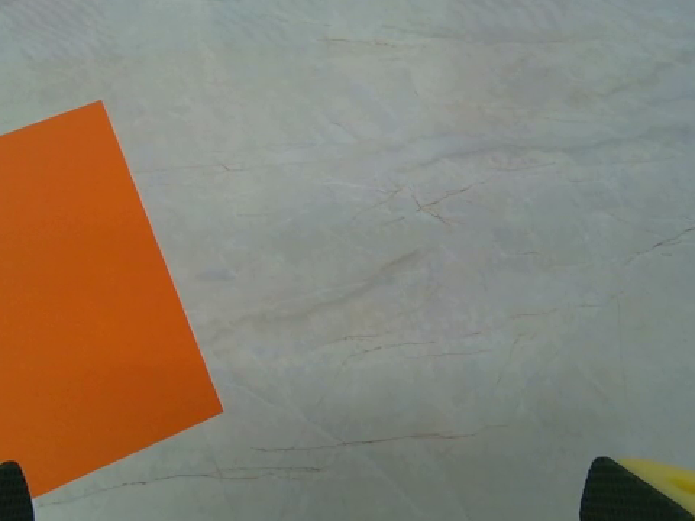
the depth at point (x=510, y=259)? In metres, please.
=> Around 0.210 metres.
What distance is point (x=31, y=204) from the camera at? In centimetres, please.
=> Around 24.3 centimetres.
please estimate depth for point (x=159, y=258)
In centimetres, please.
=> Around 21.8 centimetres.
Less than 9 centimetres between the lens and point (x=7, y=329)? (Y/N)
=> N.
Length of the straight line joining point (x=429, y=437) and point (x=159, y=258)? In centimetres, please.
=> Around 12.2 centimetres.
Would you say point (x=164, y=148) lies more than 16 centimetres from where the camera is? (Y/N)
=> Y.
